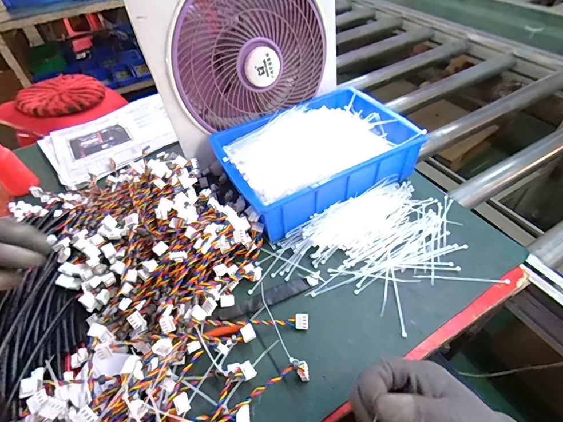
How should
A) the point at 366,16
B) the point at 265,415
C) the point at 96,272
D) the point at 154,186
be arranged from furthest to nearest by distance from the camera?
1. the point at 366,16
2. the point at 154,186
3. the point at 96,272
4. the point at 265,415

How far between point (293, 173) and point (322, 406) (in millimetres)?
293

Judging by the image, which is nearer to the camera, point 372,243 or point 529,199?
point 372,243

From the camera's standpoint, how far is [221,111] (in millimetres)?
529

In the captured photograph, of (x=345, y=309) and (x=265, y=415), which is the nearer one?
(x=265, y=415)

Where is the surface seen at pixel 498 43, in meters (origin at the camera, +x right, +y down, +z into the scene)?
(0.643, -0.499, 0.958)

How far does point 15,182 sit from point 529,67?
1225 mm

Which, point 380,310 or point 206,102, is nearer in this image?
point 380,310

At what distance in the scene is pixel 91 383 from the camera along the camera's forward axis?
33.6 centimetres

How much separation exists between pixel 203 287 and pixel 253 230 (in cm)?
10.5

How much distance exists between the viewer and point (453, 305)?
0.405 metres

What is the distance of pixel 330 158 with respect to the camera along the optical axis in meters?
0.498

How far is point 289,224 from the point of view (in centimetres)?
47.4

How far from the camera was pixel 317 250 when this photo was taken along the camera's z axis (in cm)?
45.6

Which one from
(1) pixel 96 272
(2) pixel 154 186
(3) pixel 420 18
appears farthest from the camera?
(3) pixel 420 18

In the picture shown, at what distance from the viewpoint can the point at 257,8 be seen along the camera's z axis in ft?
1.575

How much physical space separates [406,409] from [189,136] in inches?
18.75

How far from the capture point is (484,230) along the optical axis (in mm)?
480

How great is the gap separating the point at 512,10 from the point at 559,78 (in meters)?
0.431

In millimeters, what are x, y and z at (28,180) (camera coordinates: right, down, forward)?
(-462, -55, 589)

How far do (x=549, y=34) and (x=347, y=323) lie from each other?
3.819ft

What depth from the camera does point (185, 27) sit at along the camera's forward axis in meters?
0.454

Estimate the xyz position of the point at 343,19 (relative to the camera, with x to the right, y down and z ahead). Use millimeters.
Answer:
(272, -849, 1428)
